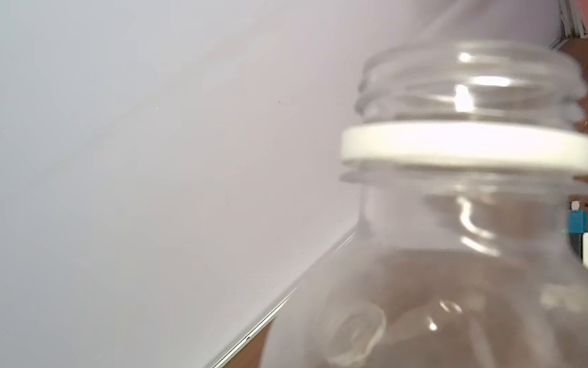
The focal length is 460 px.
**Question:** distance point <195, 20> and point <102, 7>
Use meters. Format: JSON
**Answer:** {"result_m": 0.085}

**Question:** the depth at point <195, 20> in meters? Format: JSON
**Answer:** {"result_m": 0.551}

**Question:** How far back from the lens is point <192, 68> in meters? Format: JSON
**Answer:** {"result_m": 0.560}

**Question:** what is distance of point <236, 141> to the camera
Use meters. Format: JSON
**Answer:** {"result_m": 0.596}

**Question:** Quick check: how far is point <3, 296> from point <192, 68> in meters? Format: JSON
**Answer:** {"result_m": 0.293}

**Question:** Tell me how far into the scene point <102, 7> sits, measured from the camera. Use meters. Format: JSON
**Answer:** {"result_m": 0.518}

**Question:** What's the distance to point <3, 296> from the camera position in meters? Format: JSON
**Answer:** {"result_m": 0.550}

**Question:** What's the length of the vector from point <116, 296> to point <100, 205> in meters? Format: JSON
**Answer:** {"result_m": 0.104}

